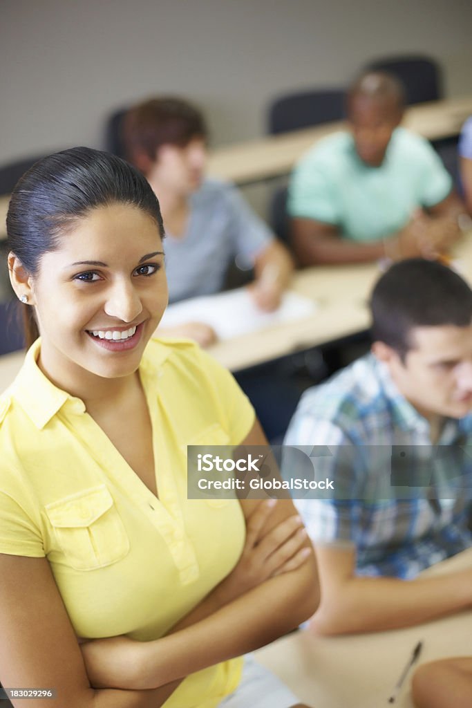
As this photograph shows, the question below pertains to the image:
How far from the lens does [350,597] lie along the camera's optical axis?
3.67 ft

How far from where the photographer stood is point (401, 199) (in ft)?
9.46

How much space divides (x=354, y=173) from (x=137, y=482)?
222cm

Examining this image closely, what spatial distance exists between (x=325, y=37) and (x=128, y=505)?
148 inches

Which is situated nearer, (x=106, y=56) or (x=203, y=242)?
(x=203, y=242)

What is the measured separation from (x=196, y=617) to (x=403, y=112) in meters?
2.29

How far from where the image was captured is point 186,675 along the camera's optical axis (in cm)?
85

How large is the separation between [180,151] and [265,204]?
85 centimetres

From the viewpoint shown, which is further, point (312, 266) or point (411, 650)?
point (312, 266)

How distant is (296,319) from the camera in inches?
85.4

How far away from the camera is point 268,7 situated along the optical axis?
386 centimetres

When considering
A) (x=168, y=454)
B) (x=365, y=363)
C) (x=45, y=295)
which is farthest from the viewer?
(x=365, y=363)

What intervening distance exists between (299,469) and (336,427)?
0.32 ft

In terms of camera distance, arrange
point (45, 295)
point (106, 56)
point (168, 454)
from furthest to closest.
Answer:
point (106, 56)
point (168, 454)
point (45, 295)

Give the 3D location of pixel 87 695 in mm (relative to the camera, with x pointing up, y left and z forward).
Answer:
(-366, 159, 790)

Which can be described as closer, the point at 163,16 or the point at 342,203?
the point at 342,203

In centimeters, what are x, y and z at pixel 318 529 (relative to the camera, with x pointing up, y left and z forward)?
(-29, -13, 120)

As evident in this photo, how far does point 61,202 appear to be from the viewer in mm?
706

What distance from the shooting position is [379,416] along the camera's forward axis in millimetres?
1314

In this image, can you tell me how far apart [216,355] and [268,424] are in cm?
24

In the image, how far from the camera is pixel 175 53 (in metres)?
3.86

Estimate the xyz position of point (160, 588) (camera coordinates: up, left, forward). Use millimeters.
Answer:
(-266, 86, 838)

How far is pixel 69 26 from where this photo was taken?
3482 mm
